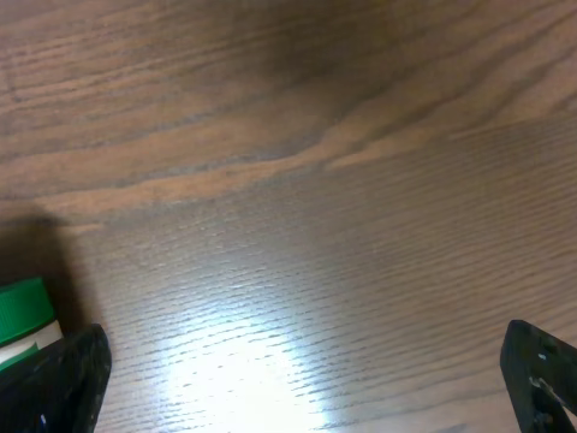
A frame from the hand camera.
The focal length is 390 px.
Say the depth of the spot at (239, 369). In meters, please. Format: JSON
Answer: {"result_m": 0.246}
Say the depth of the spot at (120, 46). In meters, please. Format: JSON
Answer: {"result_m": 0.228}
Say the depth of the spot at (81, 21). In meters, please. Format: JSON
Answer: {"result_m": 0.227}
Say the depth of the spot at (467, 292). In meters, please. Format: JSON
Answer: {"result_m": 0.241}
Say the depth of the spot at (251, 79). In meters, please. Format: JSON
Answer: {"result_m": 0.230}
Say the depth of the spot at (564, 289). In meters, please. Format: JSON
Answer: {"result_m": 0.241}
